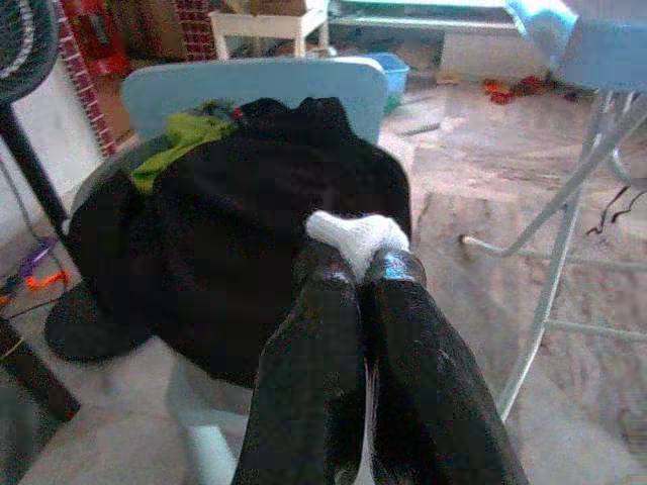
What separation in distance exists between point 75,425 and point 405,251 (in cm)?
97.6

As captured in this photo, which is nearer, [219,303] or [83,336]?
[219,303]

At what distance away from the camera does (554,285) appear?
79.1 cm

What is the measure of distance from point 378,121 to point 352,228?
52.0cm

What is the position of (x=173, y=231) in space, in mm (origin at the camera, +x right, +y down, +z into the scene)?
(-127, -9, 339)

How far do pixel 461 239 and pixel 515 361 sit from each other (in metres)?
0.402

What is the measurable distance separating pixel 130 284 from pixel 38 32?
0.506 meters

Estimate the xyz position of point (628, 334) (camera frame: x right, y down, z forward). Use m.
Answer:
(0.596, 0.182, 0.815)

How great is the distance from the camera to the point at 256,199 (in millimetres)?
350

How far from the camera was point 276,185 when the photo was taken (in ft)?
1.174

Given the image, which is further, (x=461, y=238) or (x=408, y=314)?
(x=461, y=238)

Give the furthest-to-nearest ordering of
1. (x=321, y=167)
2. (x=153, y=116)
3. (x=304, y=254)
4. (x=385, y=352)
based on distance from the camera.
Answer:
(x=153, y=116) > (x=321, y=167) > (x=304, y=254) > (x=385, y=352)

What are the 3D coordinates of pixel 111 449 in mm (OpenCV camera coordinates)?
(-418, 399, 796)

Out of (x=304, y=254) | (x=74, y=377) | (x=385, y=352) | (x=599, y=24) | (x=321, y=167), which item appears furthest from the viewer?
(x=74, y=377)

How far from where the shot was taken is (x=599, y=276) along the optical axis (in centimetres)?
110.4

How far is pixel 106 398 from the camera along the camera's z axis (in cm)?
86.5

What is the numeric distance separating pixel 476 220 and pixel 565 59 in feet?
3.376

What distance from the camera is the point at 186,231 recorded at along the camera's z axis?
0.338 metres

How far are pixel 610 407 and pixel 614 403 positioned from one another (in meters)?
0.016

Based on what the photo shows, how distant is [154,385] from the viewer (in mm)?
880

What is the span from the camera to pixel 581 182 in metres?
0.669

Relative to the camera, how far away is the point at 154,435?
2.656 feet

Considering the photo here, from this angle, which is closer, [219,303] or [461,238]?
[219,303]
